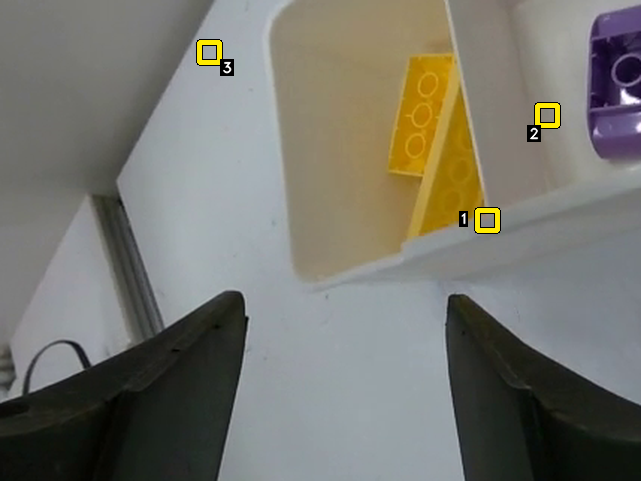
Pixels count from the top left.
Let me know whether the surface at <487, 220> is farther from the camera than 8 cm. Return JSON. {"estimate": true}
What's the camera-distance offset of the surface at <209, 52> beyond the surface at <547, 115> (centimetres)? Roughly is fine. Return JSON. {"estimate_cm": 24}
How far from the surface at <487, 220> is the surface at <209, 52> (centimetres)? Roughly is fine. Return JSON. {"estimate_cm": 38}
